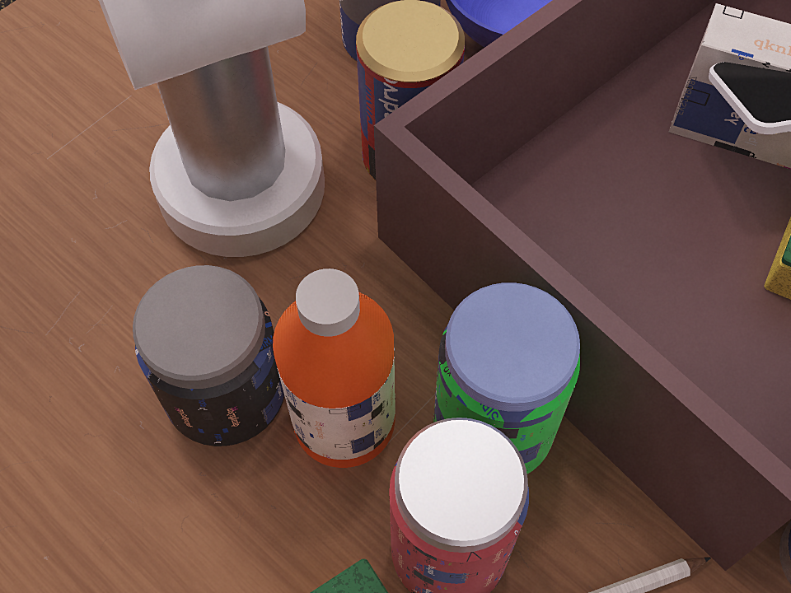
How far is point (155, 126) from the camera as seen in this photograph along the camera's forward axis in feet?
2.330

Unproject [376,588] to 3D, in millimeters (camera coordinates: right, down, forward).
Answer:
(-10, 155, 518)

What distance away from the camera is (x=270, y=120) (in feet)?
1.962

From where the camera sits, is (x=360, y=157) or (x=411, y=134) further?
(x=360, y=157)

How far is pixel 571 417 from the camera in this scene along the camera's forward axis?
59.4 centimetres

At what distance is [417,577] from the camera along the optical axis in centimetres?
50.3

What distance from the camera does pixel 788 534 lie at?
551mm

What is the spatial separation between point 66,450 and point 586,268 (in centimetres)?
34.9

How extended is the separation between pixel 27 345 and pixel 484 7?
1.375 ft

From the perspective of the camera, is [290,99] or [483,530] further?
[290,99]

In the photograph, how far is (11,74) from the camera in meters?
0.735

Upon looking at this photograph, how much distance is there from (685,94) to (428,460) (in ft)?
1.157

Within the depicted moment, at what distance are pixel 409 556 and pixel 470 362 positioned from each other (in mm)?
99

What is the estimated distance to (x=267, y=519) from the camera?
0.571 m

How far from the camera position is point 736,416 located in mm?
597

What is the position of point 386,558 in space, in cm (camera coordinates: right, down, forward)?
(-0.5, 15.0, 56.0)

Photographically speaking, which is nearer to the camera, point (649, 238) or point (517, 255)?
point (517, 255)
